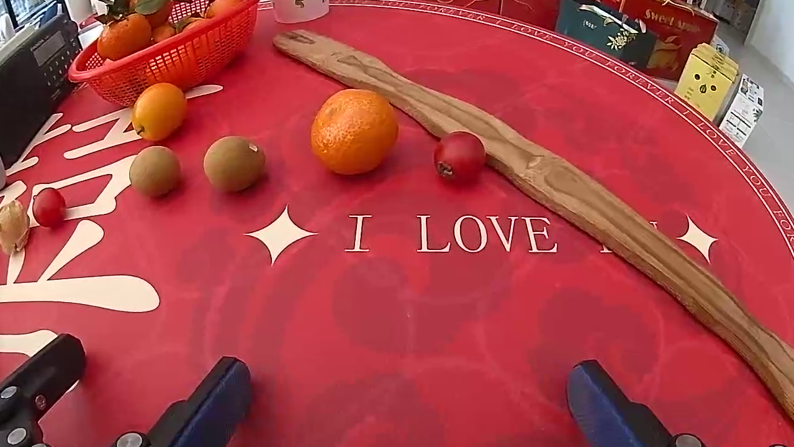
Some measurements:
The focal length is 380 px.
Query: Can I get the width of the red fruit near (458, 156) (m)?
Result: 0.020m
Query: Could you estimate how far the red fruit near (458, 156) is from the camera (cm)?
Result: 14.9cm
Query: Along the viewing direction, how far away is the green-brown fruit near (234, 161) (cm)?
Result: 14.3cm
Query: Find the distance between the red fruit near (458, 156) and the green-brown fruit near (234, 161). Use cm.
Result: 9.2cm
